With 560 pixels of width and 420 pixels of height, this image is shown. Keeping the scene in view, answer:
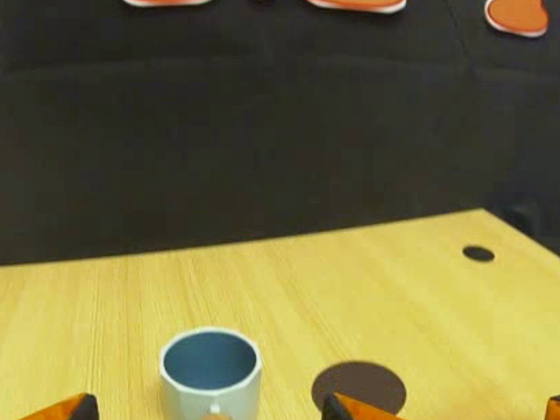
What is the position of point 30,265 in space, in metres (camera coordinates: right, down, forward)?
(-0.365, 0.094, 0.563)

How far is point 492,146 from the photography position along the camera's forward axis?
25.86 inches

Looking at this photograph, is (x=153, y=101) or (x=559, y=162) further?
(x=559, y=162)

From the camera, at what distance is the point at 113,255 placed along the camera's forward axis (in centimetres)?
62.4

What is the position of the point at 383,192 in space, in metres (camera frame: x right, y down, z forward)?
(0.163, -0.030, 0.667)

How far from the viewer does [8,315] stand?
1.483 ft

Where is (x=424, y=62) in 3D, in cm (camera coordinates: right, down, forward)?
(20.4, -22.6, 54.5)

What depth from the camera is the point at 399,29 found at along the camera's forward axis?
0.521 m

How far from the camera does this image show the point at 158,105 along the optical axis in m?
0.535

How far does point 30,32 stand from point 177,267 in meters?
0.410

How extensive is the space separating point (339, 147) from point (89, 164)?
358 millimetres

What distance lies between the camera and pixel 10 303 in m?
0.477

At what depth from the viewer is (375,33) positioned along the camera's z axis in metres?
0.530

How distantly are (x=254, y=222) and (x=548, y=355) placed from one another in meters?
0.472

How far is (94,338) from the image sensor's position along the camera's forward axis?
435 millimetres

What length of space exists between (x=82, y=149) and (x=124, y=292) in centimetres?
22.4

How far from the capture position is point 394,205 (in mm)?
681

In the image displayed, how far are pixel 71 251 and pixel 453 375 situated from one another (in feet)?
1.797

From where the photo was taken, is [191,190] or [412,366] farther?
[191,190]

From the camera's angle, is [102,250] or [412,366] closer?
[412,366]

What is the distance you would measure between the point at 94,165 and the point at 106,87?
4.84 inches
